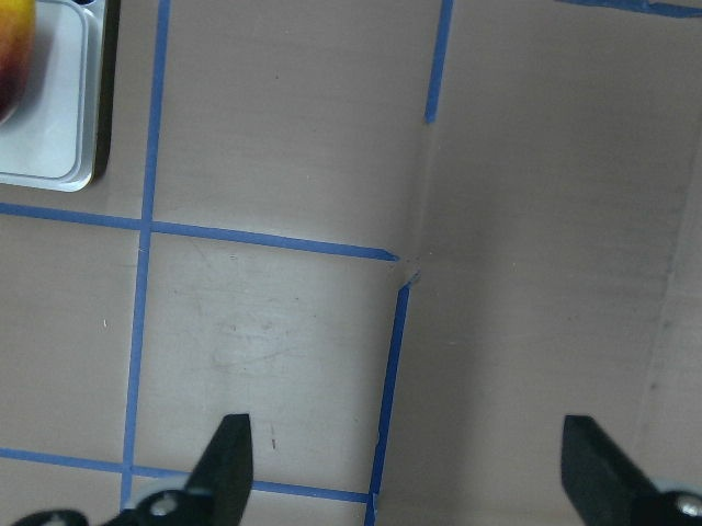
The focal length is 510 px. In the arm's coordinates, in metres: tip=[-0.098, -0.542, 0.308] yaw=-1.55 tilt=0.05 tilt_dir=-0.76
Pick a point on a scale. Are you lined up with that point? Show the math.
Scale: pixel (55, 122)
Where the gripper would land: (368, 246)
Gap right in the picture ≈ -0.257 m
Gap up in the picture ≈ 0.111 m
Picture right, in the arm's axes = (cos(yaw), sin(yaw)) = (cos(-1.55), sin(-1.55)) = (0.021, -1.000)
Picture up, in the arm's axes = (-sin(yaw), cos(yaw)) = (1.000, 0.021)
Move = gap right × picture right + gap up × picture up = -0.257 × (0.021, -1.000) + 0.111 × (1.000, 0.021) = (0.106, 0.259) m
Target = tip + move = (-0.098, -0.542) + (0.106, 0.259) = (0.008, -0.283) m
Length of the move = √(0.106² + 0.259²) = 0.280 m
Lined up (within 0.02 m)? 0.280 ≥ 0.02, so no
